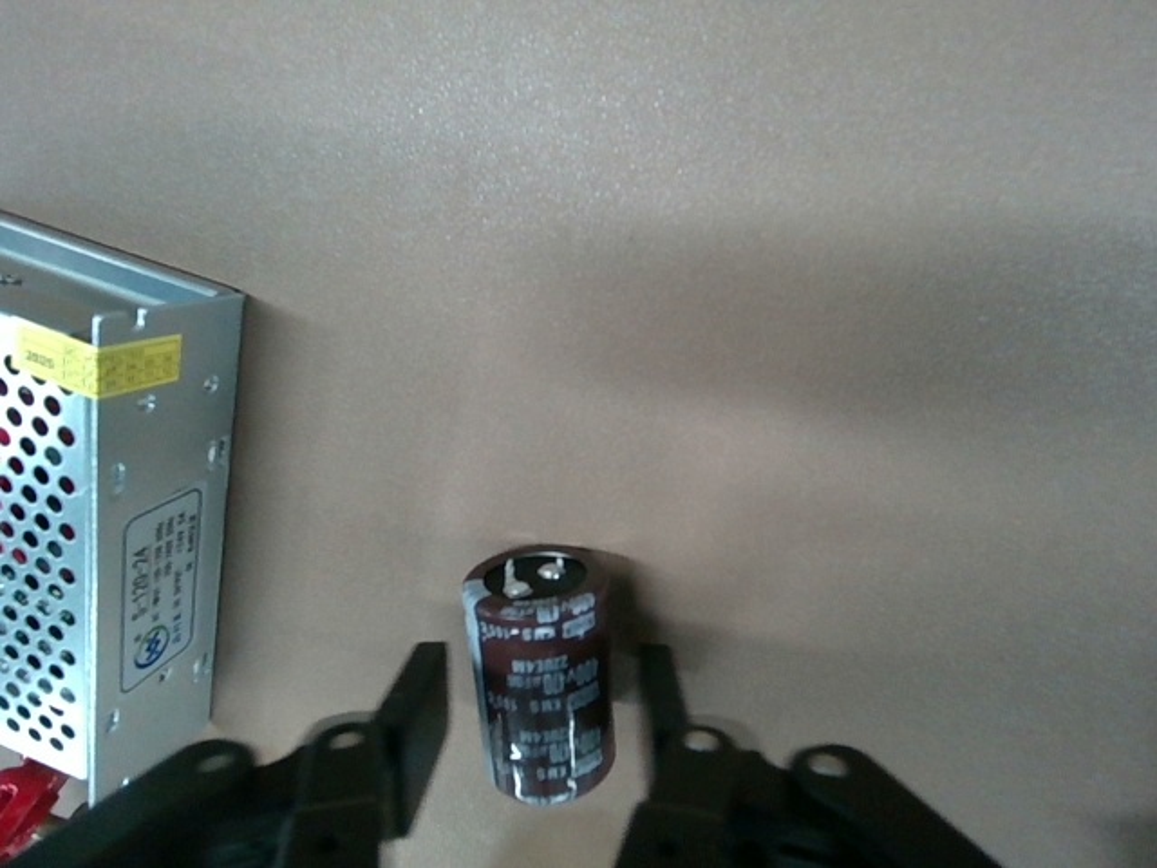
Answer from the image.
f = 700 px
| estimated width of the capacitor seen at (536, 597) | 3cm |
| spatial distance the perforated metal box seen at (118, 344) to the capacitor seen at (536, 597) | 9cm |
| est. length of the capacitor seen at (536, 597) | 5cm |
